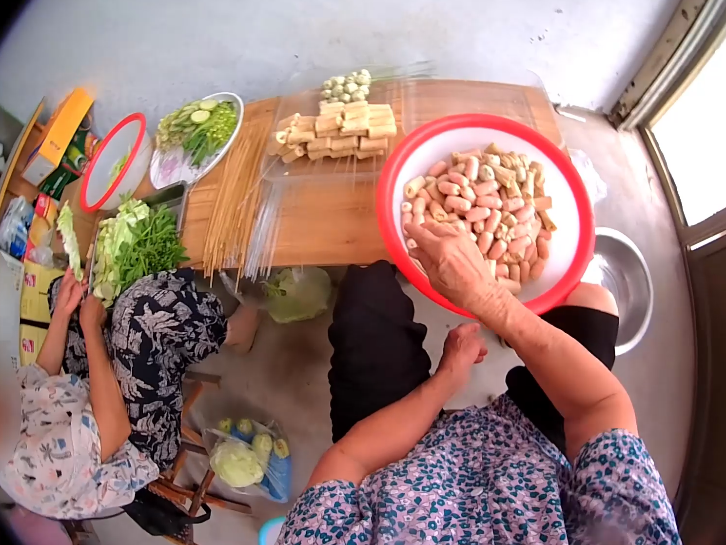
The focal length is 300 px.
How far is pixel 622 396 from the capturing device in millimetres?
207

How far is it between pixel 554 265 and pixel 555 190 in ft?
0.491

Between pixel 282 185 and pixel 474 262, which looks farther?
pixel 282 185

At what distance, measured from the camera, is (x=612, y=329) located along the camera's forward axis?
12.41 inches

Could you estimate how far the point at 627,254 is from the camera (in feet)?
2.090

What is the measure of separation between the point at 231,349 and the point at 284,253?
1.643 feet

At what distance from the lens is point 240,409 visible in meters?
0.846

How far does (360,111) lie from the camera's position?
0.536 m

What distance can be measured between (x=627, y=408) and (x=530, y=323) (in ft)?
0.509

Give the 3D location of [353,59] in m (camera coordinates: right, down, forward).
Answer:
(-0.051, -0.709, 0.816)

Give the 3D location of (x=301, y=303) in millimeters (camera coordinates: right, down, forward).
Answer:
(-173, 84, 822)

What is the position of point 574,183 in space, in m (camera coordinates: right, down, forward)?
(0.363, -0.160, 0.409)

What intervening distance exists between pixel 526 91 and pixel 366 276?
0.662 m

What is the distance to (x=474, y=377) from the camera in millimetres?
795

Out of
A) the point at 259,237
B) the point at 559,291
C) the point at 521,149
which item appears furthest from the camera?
the point at 259,237

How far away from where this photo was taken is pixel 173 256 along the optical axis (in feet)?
1.907

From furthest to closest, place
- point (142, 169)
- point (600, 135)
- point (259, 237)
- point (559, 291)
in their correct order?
point (600, 135) → point (142, 169) → point (259, 237) → point (559, 291)

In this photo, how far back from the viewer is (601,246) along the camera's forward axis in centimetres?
67.1

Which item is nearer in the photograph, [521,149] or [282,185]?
[521,149]

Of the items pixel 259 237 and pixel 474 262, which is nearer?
pixel 474 262

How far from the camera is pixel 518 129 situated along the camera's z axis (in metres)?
0.416

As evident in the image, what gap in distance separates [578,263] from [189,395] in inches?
46.17

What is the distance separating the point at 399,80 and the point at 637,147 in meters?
1.139
